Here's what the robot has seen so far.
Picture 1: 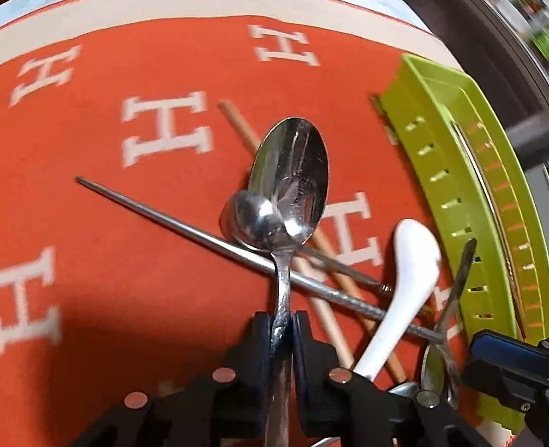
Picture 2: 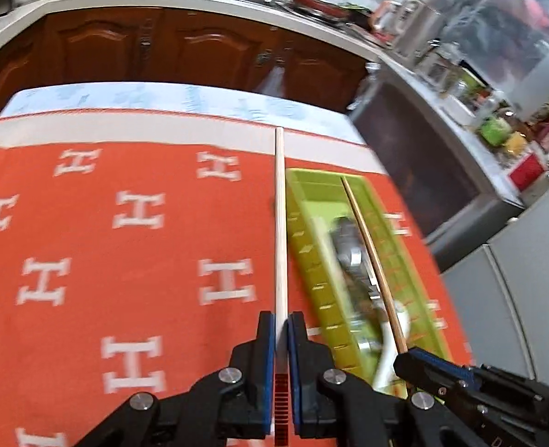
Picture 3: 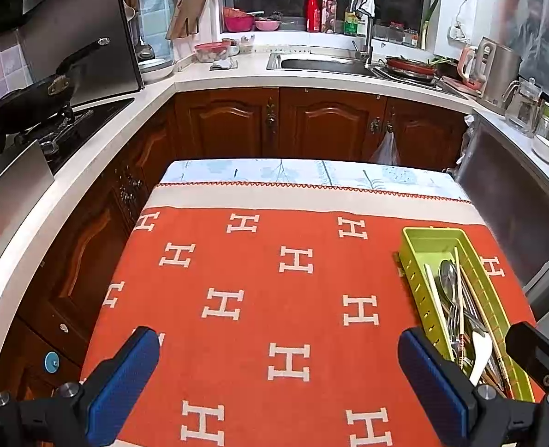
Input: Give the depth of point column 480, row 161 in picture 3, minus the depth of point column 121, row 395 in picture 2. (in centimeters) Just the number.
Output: 66.3
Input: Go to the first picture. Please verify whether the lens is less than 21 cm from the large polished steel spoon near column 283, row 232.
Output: yep
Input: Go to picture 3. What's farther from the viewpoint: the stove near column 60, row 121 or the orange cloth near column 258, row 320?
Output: stove
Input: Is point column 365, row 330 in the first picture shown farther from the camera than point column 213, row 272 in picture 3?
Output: nope
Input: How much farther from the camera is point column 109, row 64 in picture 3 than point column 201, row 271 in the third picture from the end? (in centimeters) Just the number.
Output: 57.2
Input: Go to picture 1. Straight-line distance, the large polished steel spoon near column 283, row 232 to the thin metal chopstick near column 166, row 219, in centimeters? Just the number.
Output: 5.2
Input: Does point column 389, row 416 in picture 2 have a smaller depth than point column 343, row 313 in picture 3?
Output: yep
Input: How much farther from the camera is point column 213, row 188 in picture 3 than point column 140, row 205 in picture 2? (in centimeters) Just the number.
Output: 25.9
